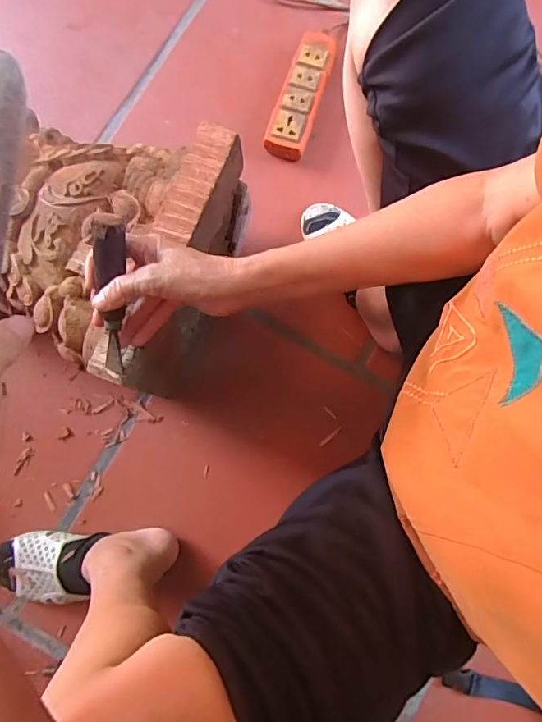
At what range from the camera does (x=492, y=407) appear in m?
0.297

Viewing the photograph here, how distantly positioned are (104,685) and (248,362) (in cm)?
45.4

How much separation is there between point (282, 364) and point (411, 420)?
338mm

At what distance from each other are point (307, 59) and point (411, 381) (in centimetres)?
57.1

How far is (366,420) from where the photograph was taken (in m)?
0.664

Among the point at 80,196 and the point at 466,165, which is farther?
the point at 80,196

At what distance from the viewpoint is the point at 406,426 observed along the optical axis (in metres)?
0.360

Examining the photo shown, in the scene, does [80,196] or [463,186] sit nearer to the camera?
[463,186]

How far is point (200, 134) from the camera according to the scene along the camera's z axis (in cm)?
49.8

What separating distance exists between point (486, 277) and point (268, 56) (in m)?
0.649

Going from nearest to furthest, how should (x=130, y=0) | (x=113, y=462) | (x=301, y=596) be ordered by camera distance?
(x=301, y=596) → (x=113, y=462) → (x=130, y=0)

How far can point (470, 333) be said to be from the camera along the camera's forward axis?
349mm

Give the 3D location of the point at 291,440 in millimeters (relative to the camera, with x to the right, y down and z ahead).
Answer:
(30, 110, 656)

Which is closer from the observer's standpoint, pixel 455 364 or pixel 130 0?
pixel 455 364

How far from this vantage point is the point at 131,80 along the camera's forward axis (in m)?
0.772

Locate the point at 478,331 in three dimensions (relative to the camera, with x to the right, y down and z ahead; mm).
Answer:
(151, -21, 332)

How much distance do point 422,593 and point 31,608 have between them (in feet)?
1.794

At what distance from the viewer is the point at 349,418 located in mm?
666

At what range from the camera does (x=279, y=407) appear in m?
0.671

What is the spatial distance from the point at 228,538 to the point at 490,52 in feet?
1.929

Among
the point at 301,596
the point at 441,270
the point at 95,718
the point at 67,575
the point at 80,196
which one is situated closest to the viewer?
the point at 95,718

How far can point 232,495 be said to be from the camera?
647 millimetres

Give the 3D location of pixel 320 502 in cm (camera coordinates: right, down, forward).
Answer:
(4.4, 12.2, 40.7)
